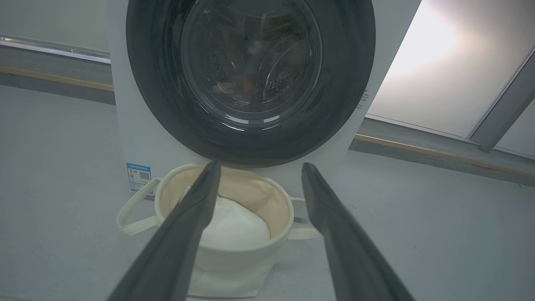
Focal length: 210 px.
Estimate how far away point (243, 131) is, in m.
0.52
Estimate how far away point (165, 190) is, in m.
0.48
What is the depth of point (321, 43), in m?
0.41
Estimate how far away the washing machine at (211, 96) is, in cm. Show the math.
True span ≈ 60.3 cm
Edges: (115, 96), (373, 96)
Span in pixels = 373 − 115 = 258 px
Distance from the camera = focal length × true span ÷ span in pixels = 210 × 60.3 ÷ 258 = 49.1 cm
